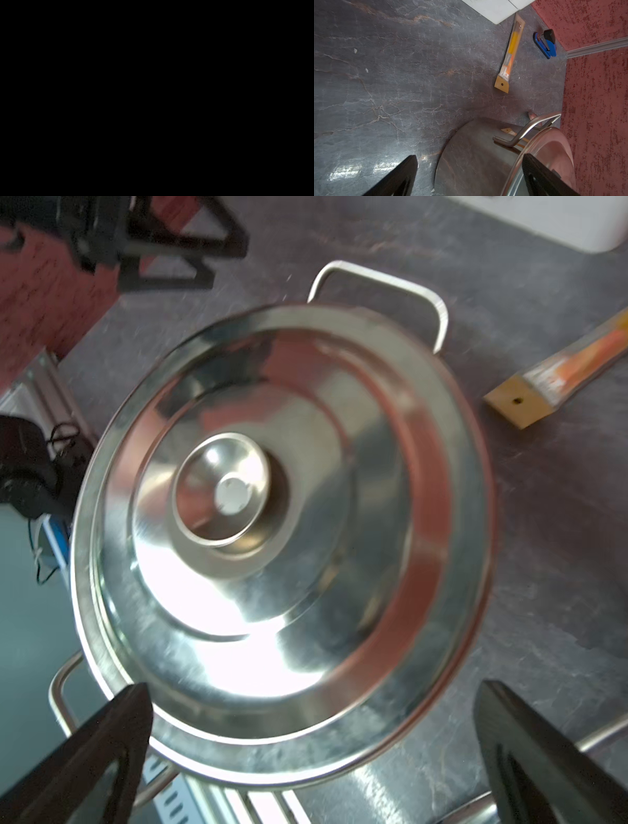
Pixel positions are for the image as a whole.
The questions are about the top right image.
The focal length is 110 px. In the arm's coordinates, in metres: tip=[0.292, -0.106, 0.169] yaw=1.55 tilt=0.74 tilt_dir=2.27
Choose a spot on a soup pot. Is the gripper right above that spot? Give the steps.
Soup pot: at (475, 161)
Spot straight below the gripper: (426, 122)
Gap right in the image ≈ 0.053 m
Gap up in the image ≈ -0.048 m
Image right, in the arm's axes = (cos(yaw), sin(yaw)) = (cos(1.55), sin(1.55)) = (0.021, 1.000)
Image up, in the arm's axes = (-sin(yaw), cos(yaw)) = (-1.000, 0.021)
Move = gap right × image right + gap up × image up = 0.053 × (0.021, 1.000) + (-0.048) × (-1.000, 0.021) = (0.049, 0.052) m
Target = tip + move = (0.292, -0.106) + (0.049, 0.052) = (0.341, -0.054) m
Distance to move = √(0.049² + 0.052²) = 0.071 m
Lined up (within 0.02 m)? 0.071 ≥ 0.02, so no
